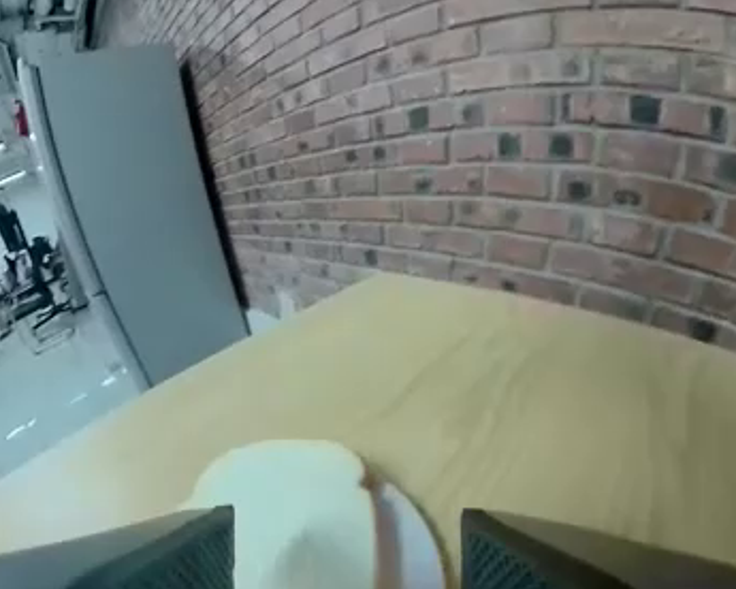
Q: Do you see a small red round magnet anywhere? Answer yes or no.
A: No.
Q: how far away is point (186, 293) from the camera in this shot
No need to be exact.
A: 1264 mm.
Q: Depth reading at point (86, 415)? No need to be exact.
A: 1719 mm.
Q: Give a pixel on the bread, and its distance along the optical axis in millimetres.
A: (293, 583), 109 mm
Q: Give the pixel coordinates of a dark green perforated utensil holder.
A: Not in the image.
